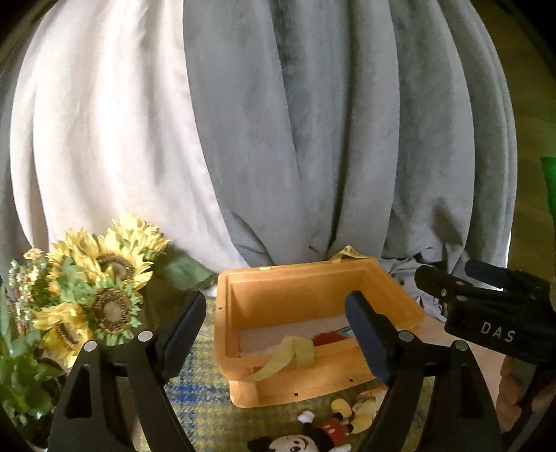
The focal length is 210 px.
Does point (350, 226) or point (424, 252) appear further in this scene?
point (424, 252)

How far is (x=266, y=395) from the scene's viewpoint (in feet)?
0.855

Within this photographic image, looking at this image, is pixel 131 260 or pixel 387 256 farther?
pixel 387 256

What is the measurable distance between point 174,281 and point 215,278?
10.5 cm

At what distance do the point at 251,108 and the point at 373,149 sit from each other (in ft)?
0.656

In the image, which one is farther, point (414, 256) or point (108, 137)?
point (414, 256)

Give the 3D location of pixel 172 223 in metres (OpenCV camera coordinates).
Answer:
(-0.174, -0.022, 0.330)

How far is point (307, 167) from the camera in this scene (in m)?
0.320

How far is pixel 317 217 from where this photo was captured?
37.1 centimetres

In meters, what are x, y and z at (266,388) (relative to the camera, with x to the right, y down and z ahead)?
(-0.014, 0.215, 0.248)

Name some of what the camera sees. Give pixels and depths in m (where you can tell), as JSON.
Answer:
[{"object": "yellow strap", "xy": [292, 355], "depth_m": 0.200}, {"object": "checked cloth", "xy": [198, 396], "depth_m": 0.259}, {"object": "orange bin", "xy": [313, 379], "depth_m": 0.254}, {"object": "Mickey plush", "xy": [313, 435]}]

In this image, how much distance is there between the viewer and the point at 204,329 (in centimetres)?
39.8

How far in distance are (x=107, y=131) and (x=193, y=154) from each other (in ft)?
0.558

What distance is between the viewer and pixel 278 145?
0.283 m

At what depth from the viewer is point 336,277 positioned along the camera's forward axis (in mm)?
392

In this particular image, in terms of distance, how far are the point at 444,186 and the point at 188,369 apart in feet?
1.931

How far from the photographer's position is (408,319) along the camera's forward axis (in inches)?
10.18

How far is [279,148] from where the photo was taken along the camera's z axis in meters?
0.285
